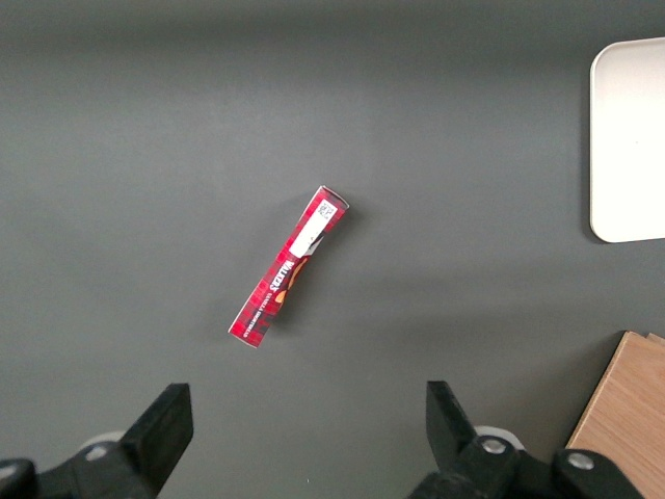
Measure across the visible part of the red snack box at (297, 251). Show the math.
True size ≈ 21.7 cm
Endpoints: (241, 339), (336, 193)
Size in the image = √((336 − 241)² + (339 − 193)²) = 174 px
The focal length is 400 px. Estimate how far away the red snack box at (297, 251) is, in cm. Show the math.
Distance from the camera = focal length × true size / size in the image = 400 × 21.7 / 174 = 49.9 cm
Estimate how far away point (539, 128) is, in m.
0.54
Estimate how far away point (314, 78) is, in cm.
52.4
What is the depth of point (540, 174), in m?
0.55
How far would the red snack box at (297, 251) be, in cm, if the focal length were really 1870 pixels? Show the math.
Distance from the camera = focal length × true size / size in the image = 1870 × 21.7 / 174 = 233.2 cm
